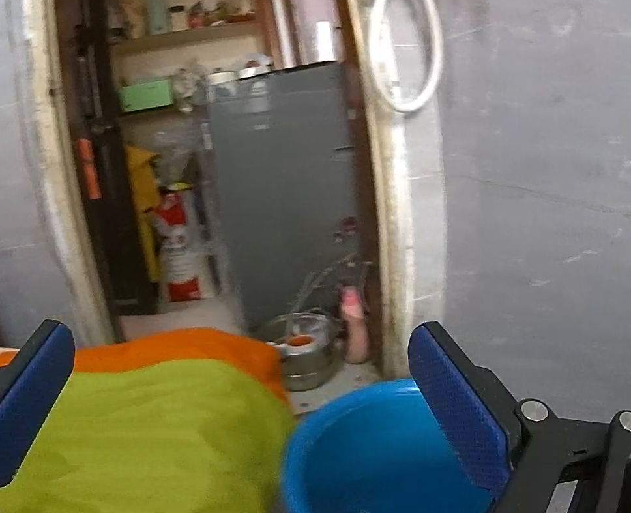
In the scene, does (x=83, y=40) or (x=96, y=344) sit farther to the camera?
(x=83, y=40)

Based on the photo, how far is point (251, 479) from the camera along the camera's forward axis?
26.0 centimetres

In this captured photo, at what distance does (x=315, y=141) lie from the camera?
119.0 centimetres

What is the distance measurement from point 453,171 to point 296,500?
0.752 m

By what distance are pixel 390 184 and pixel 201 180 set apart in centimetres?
99.9

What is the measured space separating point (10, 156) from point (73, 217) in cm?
18.9

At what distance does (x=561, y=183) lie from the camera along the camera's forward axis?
0.561 m

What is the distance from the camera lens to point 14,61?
55.8cm

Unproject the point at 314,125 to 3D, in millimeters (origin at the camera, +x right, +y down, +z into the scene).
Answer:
(4, -395, 1175)

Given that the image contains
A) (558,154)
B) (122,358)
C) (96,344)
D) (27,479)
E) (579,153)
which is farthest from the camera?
(96,344)

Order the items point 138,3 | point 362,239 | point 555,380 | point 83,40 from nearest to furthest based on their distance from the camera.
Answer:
point 555,380, point 362,239, point 83,40, point 138,3

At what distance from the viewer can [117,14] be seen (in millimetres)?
1563

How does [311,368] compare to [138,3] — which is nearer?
[311,368]

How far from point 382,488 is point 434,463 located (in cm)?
8.3

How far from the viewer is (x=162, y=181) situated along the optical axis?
67.36 inches

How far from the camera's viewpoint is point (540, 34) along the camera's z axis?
49.7 cm

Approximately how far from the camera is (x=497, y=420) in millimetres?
74

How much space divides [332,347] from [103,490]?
0.941 m

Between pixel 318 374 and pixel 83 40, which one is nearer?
pixel 318 374

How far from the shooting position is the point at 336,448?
0.433m

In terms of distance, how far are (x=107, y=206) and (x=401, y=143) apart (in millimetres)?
1174

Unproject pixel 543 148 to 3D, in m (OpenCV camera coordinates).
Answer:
(0.394, -0.163, 0.582)

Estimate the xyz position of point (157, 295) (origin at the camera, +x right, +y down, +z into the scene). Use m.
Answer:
(-0.704, 0.188, 1.707)
